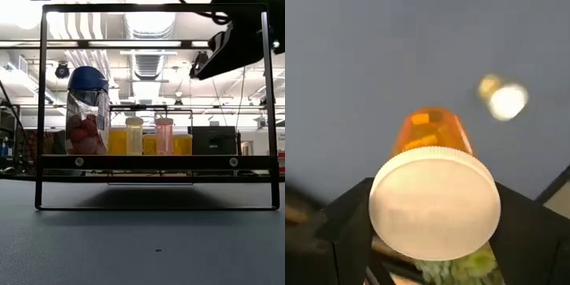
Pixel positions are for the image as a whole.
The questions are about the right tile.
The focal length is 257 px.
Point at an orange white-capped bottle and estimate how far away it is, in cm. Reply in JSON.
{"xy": [432, 194], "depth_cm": 8.3}
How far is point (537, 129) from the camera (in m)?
0.304
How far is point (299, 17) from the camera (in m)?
0.239
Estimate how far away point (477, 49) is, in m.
0.259
